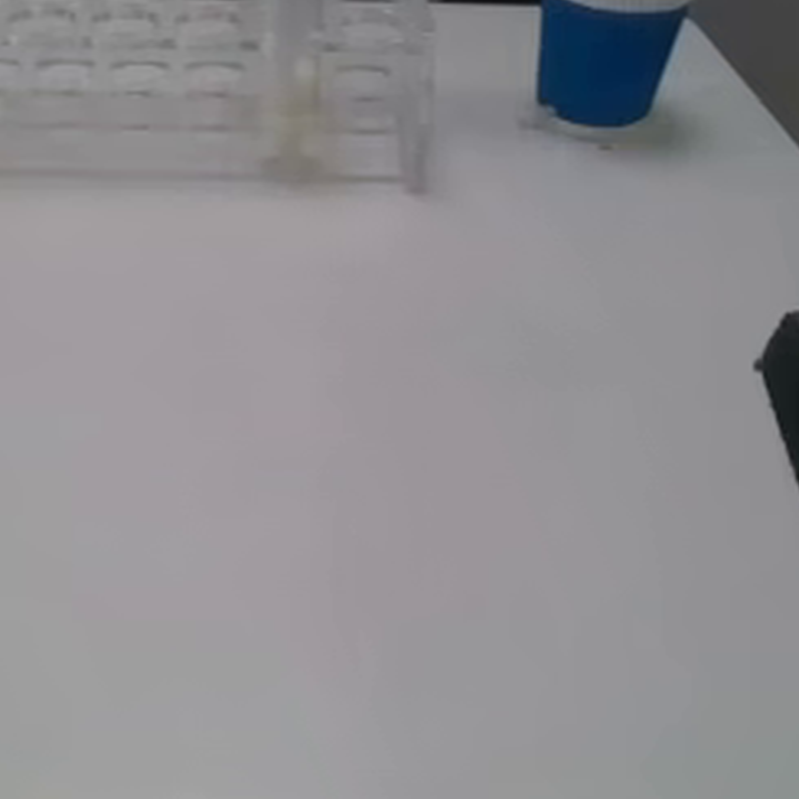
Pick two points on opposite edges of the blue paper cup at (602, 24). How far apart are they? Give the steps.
Physical span ≈ 6.6 cm
Edge pixels: (541, 21), (681, 29)
Span in pixels = sqrt((681 - 541)^2 + (29 - 21)^2) = 140 px
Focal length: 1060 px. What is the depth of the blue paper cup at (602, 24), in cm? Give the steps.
Distance from the camera = focal length * physical span / span in pixels = 1060 * 6.6 / 140 = 50.0 cm
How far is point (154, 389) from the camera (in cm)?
38.1
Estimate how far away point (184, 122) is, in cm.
49.8
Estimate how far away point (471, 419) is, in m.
0.37
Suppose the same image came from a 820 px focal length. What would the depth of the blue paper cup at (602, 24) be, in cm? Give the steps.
Distance from the camera = focal length * physical span / span in pixels = 820 * 6.6 / 140 = 38.7 cm
